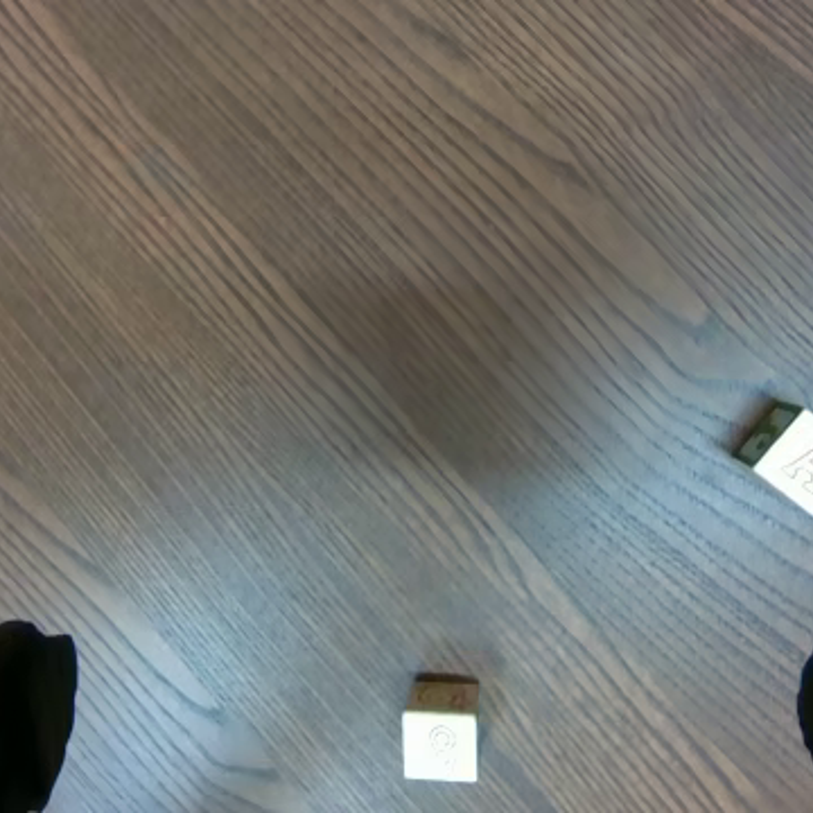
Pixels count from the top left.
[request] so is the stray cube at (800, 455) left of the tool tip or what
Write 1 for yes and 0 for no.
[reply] 0
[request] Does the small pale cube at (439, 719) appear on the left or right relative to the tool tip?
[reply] right
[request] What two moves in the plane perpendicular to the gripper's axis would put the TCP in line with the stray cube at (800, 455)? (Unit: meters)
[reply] 0.146 to the right; 0.063 down
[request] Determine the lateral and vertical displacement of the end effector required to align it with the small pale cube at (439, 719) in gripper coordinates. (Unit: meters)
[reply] 0.013 to the right; 0.176 down
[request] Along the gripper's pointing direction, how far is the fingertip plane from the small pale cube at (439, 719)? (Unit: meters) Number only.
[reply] 0.144
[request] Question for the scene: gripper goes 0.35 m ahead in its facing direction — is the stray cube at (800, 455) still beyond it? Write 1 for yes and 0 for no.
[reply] 0
